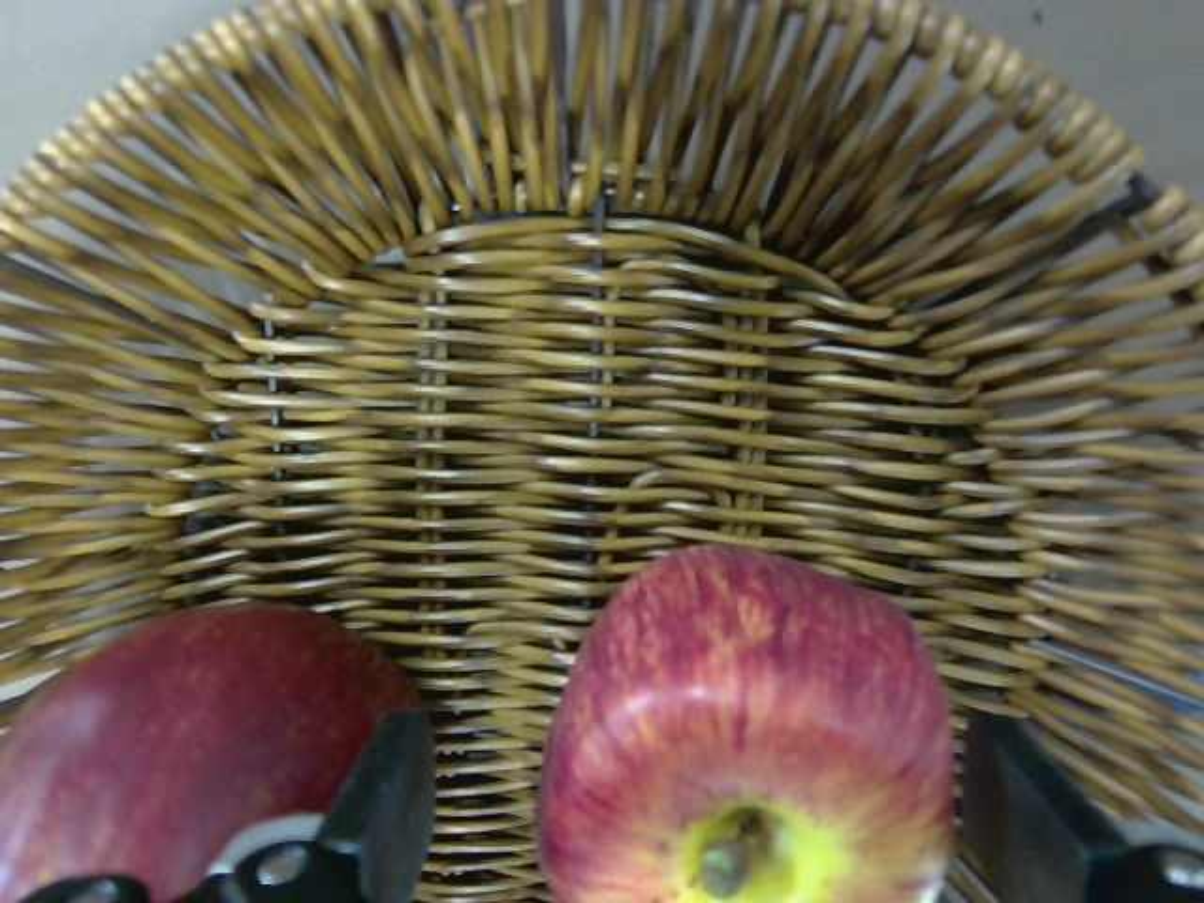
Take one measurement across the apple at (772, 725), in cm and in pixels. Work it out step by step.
Real size: about 6.4 cm
Edges: (554, 725), (949, 725)
Size in the image = 949 - 554 = 395 px
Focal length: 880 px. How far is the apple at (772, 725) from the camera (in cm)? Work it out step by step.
Depth = focal length * real size / size in the image = 880 * 6.4 / 395 = 14.3 cm
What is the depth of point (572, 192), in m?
0.179
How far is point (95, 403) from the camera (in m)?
0.184
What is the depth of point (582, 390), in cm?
18.9
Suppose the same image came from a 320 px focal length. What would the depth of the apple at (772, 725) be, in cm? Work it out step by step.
Depth = focal length * real size / size in the image = 320 * 6.4 / 395 = 5.2 cm
